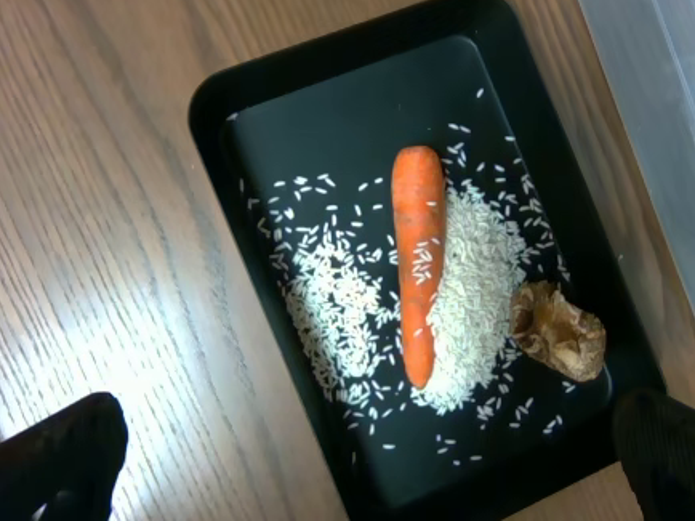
The fingertips will meet the black tray seen at column 309, row 113 after a gripper-frame move of 0.037 m to the left, 0.000 m up and 0.237 m forward.
From the end effector fingertips to the carrot seen at column 420, row 191 it is 0.204 m.
